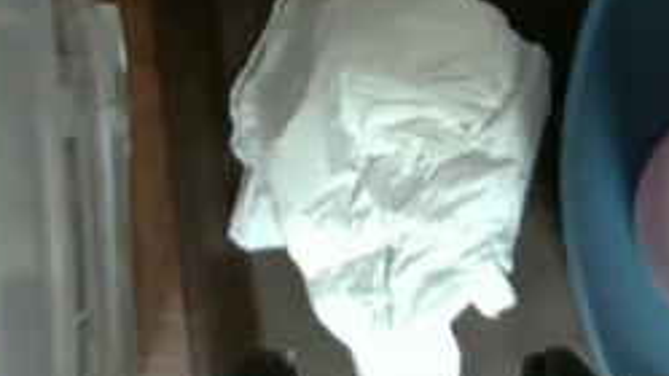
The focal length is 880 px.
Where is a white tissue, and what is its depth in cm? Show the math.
Pixel: (390, 87)
Opposite edges: (264, 249), (506, 24)
Size in pixels = sqrt((506 - 264)^2 + (249 - 24)^2) = 330 px
Actual size ≈ 7.7 cm
Distance = focal length * actual size / size in pixels = 880 * 7.7 / 330 = 20.5 cm
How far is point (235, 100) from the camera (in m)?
0.211
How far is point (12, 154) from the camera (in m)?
0.127
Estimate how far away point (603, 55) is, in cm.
19.2
